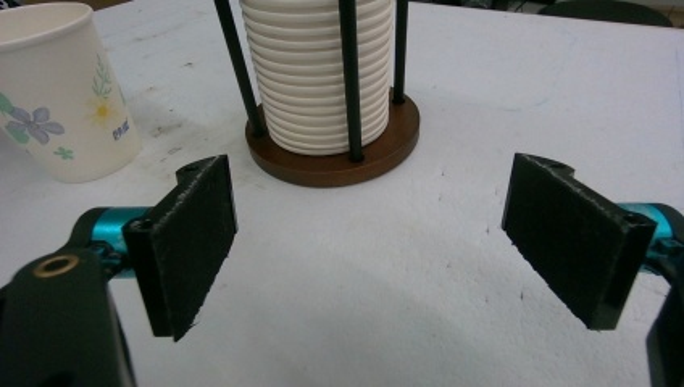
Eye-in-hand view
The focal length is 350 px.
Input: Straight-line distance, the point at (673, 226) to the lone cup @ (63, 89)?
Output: ~0.238 m
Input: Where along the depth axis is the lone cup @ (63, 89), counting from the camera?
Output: ~0.174 m
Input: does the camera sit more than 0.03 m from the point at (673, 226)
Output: Yes
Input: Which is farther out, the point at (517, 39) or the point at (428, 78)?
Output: The point at (517, 39)
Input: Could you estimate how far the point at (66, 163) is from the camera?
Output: ~0.195 m
